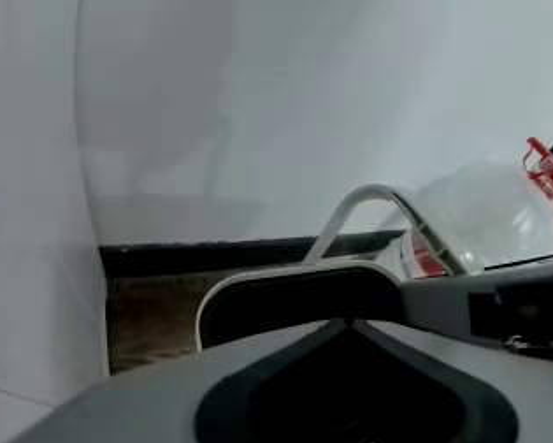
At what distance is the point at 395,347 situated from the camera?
7.9 centimetres

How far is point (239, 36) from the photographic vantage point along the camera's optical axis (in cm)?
21.9

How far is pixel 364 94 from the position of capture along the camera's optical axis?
306mm

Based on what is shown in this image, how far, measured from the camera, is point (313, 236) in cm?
57.0

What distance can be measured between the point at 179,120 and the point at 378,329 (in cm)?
28.1

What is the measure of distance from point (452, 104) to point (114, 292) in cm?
68.0

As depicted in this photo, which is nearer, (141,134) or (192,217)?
(141,134)

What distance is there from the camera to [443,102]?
34.3cm

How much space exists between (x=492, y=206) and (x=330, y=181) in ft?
0.974

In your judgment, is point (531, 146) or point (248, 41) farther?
point (531, 146)

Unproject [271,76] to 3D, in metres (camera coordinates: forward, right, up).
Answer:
(0.262, -0.011, 0.154)

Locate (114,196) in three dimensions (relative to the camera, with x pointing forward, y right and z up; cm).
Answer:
(33.7, -21.3, 2.9)

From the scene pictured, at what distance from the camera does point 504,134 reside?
461 mm

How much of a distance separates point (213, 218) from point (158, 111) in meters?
0.206

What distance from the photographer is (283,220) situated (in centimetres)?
49.5

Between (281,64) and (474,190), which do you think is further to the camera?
(474,190)

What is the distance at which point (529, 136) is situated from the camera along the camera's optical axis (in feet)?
1.649
